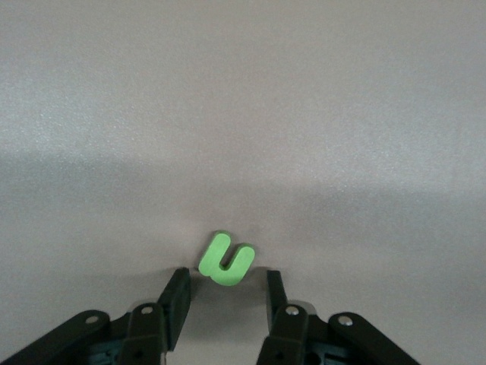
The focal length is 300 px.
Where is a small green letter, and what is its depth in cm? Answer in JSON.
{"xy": [230, 275], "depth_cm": 15.0}
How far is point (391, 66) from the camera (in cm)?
15.9
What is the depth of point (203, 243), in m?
0.156
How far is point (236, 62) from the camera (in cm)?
15.3
